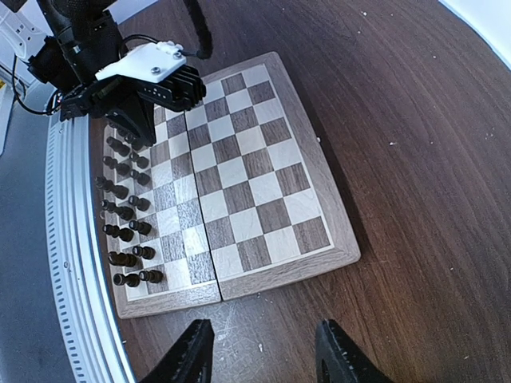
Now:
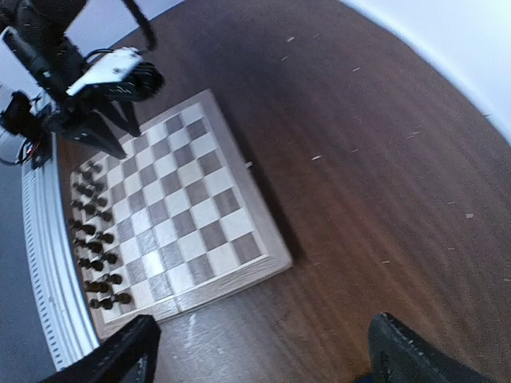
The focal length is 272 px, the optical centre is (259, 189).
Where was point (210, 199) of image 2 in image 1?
[272, 173]
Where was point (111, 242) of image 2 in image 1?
[146, 209]
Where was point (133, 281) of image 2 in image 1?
[168, 257]
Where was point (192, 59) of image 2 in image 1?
[254, 19]
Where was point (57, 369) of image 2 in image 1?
[65, 341]
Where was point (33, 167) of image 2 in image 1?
[61, 119]
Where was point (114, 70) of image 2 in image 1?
moved
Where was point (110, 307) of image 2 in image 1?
[136, 284]
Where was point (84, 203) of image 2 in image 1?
[118, 161]
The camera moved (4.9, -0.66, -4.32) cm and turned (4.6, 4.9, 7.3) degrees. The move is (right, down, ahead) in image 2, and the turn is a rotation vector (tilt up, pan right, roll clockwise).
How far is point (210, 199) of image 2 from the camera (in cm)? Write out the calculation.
Match in image 1: (272, 173)
Lens distortion: small
Without the rotation = (272, 173) rotated by (-4.6, -4.9, -7.3) degrees = (248, 195)
Shift in x = 248 - 210 = 38 px
Pixels from centre = 248 - 259 = -11 px
Depth = (focal length · move right - pixels from centre · move ahead) / shift = (272 · 4.9 - (-11) · (-4.32)) / 38 = (1332.8 - 47.52) / 38 = 1285.28 / 38 = 33.8 cm
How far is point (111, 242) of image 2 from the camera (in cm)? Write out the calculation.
Match in image 1: (146, 209)
Lens distortion: too large to triangulate
Depth by eye ≈ 33.5 cm
